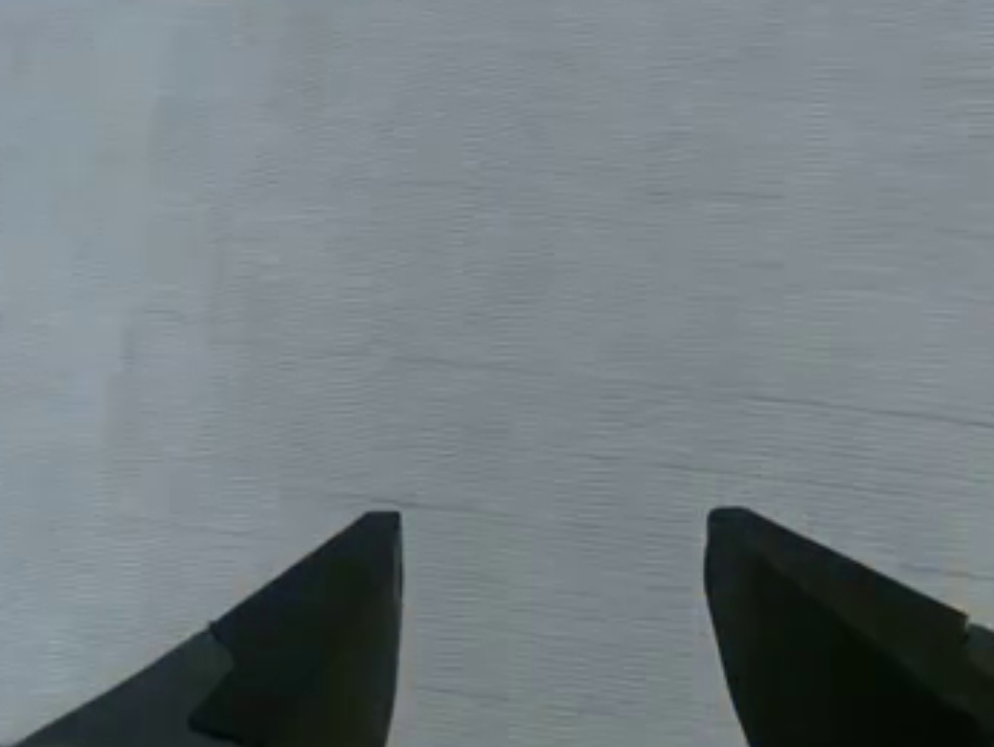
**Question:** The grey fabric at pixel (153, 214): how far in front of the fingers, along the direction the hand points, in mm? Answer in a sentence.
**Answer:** Along where the gripper points, the separation between its tips and the grey fabric at pixel (153, 214) is 75 mm.

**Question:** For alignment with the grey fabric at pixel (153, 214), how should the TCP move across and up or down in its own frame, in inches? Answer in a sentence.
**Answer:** The sideways and vertical offset from the gripper's axis to the grey fabric at pixel (153, 214) is 2.7 in to the left and 1.1 in up.

